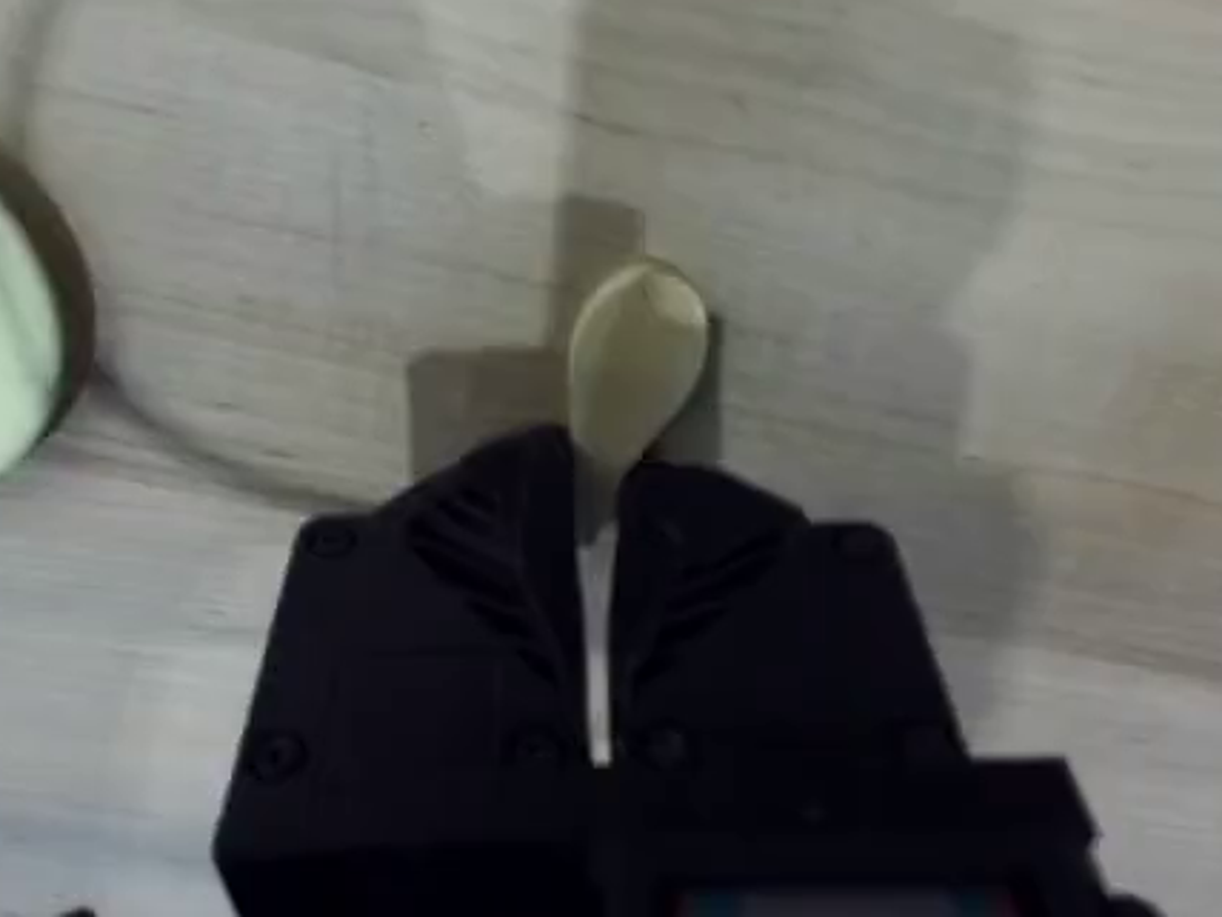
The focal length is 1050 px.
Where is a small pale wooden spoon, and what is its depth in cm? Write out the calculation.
Pixel: (640, 327)
Endpoints: (577, 321), (675, 413)
Size in the image = √((675 − 577)² + (413 − 321)²) = 134 px
True size ≈ 2.5 cm
Distance from the camera = focal length × true size ÷ size in the image = 1050 × 2.5 ÷ 134 = 19.6 cm
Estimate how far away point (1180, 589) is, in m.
0.229
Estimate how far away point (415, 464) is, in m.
0.208
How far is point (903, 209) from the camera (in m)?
0.187
